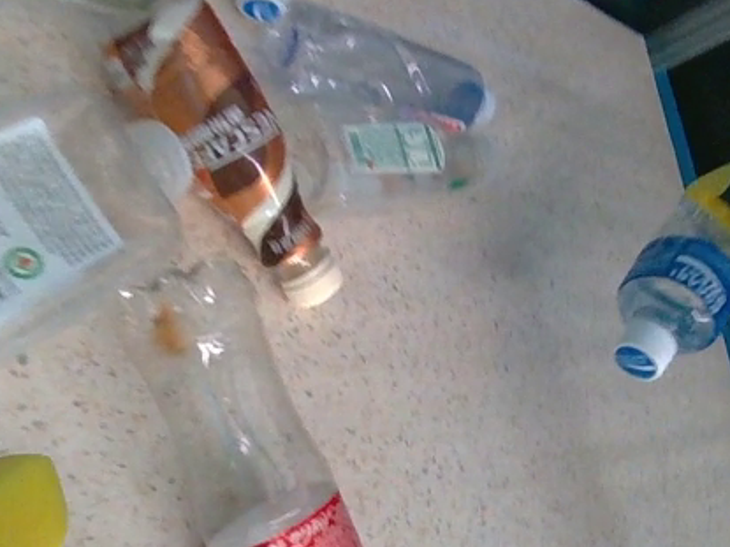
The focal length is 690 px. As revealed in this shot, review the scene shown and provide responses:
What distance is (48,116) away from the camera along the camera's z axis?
0.885 feet

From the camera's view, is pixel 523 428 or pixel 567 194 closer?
pixel 523 428

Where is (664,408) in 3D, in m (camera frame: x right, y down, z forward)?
(0.272, 0.123, 0.617)

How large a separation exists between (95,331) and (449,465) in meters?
0.228

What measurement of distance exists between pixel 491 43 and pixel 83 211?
0.437 metres

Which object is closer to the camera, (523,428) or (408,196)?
(408,196)

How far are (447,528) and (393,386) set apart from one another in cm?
9.1

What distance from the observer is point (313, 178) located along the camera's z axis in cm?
36.6

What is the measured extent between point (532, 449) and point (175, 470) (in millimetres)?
264

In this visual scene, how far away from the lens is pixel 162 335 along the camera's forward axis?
29.8 centimetres

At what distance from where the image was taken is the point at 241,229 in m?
0.375

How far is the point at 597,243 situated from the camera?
2.036 feet

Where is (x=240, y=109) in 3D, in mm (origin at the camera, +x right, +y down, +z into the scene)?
(-59, -78, 324)

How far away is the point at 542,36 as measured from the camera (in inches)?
26.31

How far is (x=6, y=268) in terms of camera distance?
247 mm

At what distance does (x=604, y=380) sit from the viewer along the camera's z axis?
1.859ft

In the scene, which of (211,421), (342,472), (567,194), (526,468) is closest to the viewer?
(211,421)

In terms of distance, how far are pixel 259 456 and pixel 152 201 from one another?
0.116 m

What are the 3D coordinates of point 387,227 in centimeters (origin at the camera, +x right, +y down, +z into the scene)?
(1.5, -3.0, 45.1)

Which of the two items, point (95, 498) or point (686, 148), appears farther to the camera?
point (686, 148)

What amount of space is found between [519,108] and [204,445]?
431 mm

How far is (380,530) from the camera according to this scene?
383 mm

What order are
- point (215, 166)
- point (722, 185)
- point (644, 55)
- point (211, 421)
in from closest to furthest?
point (211, 421), point (215, 166), point (722, 185), point (644, 55)
